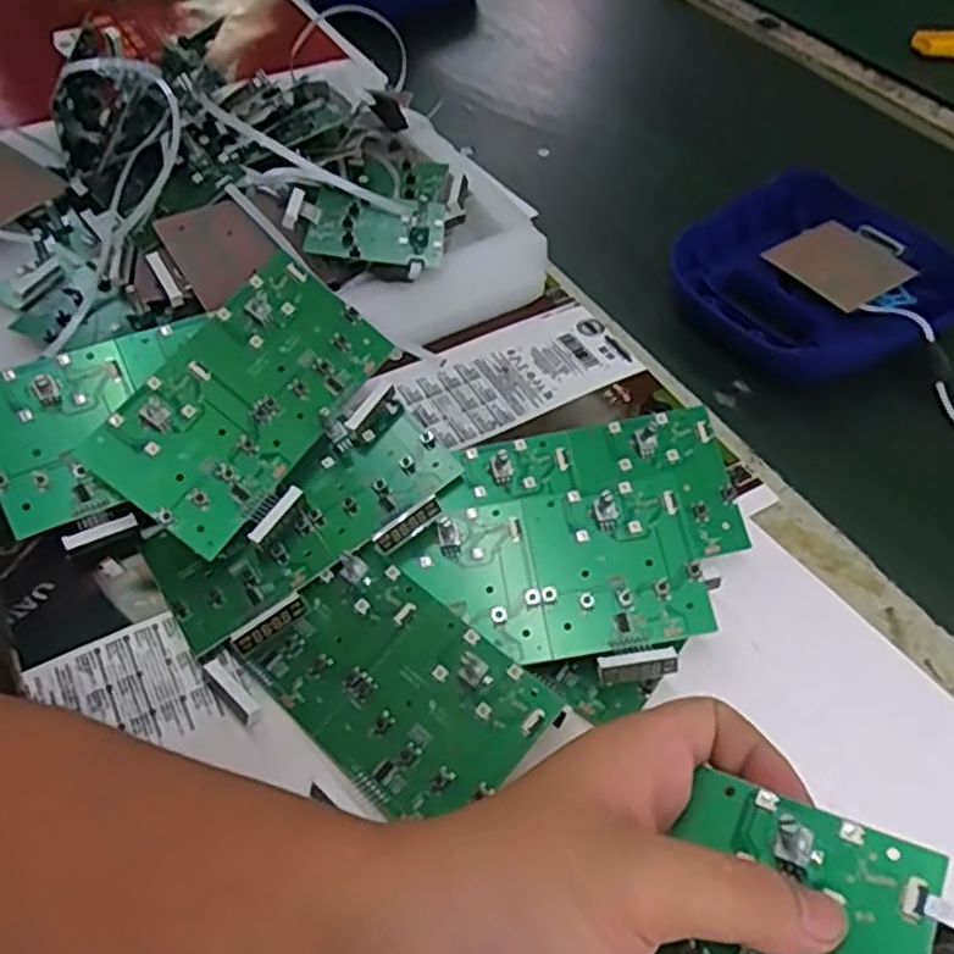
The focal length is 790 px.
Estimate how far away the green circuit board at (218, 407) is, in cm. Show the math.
Edges: (340, 299), (140, 511)
True size ≈ 14.7 cm
Size in the image = √((340 - 140)² + (511 - 299)²) = 291 px
Distance = focal length × true size / size in the image = 790 × 14.7 / 291 = 39.9 cm
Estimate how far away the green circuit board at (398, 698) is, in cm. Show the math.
Edges: (309, 584), (500, 786)
True size ≈ 11.8 cm
Size in the image = √((500 - 309)² + (786 - 584)²) = 278 px
Distance = focal length × true size / size in the image = 790 × 11.8 / 278 = 33.5 cm
